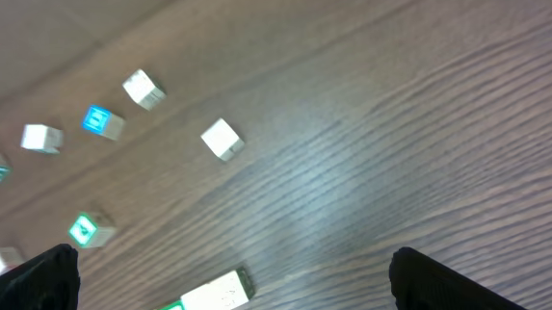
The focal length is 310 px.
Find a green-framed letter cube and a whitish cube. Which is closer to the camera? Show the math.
Green-framed letter cube: pixel (92, 230), depth ≈ 33.8 cm
Whitish cube: pixel (42, 138), depth ≈ 38.8 cm
Compare the depths: 33.8 < 38.8
Answer: green-framed letter cube
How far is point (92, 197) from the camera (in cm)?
38.4
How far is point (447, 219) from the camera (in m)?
0.28
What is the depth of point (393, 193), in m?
0.30
